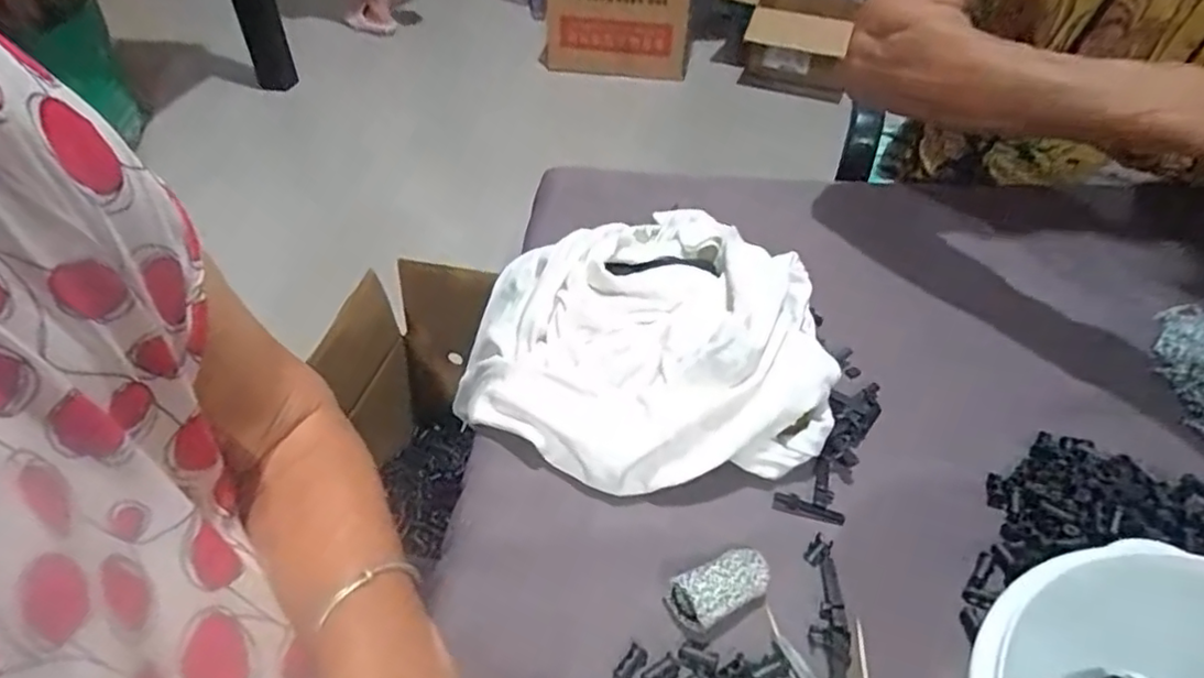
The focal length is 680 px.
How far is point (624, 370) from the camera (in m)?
0.384
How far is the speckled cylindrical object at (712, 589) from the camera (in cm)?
30.8
